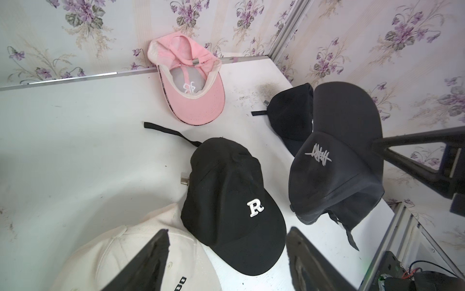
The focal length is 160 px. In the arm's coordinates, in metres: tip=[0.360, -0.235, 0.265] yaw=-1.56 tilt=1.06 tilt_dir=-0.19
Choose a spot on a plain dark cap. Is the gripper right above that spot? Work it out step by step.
Plain dark cap: pixel (247, 240)
Where the gripper would land: (188, 245)
Offset right in the picture ≈ 0.120 m
Offset up in the picture ≈ 0.009 m
Picture right, in the arm's axes = (cos(yaw), sin(yaw)) = (cos(-1.56), sin(-1.56)) = (0.011, -1.000)
Picture up, in the arm's axes = (-sin(yaw), cos(yaw)) = (1.000, 0.011)
Move = offset right · picture right + offset up · picture up = 0.120 · (0.011, -1.000) + 0.009 · (1.000, 0.011) = (0.010, -0.120) m
Target = tip + move = (0.360, -0.235) + (0.010, -0.120) = (0.370, -0.355) m
Length of the move = √(0.010² + (-0.120)²) = 0.120 m
Lined up (within 0.02 m)? 0.120 ≥ 0.02, so no
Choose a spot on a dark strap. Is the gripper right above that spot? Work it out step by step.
Dark strap: pixel (149, 125)
Where the gripper would land: (188, 245)
Offset right in the picture ≈ -0.111 m
Offset up in the picture ≈ 0.226 m
Picture right, in the arm's axes = (cos(yaw), sin(yaw)) = (cos(-1.56), sin(-1.56)) = (0.011, -1.000)
Picture up, in the arm's axes = (-sin(yaw), cos(yaw)) = (1.000, 0.011)
Move = offset right · picture right + offset up · picture up = -0.111 · (0.011, -1.000) + 0.226 · (1.000, 0.011) = (0.225, 0.113) m
Target = tip + move = (0.360, -0.235) + (0.225, 0.113) = (0.585, -0.122) m
Length of the move = √(0.225² + 0.113²) = 0.252 m
Lined up (within 0.02 m)? 0.252 ≥ 0.02, so no
